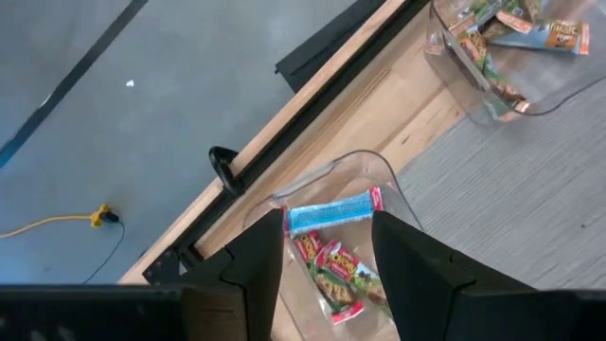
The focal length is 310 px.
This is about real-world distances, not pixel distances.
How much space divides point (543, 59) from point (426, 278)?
44.4cm

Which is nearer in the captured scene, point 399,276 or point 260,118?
point 399,276

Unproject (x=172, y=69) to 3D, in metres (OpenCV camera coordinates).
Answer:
(-0.634, -0.497, 1.459)

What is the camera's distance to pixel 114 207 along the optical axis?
145.3cm

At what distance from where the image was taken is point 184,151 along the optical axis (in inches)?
55.44

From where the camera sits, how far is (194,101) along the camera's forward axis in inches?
55.93

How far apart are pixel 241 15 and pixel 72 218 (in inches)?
50.42

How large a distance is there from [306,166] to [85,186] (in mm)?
1520

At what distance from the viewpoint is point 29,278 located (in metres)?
1.505

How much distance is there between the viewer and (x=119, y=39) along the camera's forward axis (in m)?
1.534

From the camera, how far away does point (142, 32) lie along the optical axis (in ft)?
4.962

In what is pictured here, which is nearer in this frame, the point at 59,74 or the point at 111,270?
the point at 111,270

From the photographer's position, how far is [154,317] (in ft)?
0.115

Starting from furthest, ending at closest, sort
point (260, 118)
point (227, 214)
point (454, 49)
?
point (260, 118) > point (227, 214) > point (454, 49)

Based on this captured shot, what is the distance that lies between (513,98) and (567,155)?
9.4cm

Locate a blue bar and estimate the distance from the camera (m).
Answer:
[329,212], 0.390 m

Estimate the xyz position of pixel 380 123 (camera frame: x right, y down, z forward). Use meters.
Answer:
(0.101, -0.067, 0.413)

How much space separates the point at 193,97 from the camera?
142.4cm
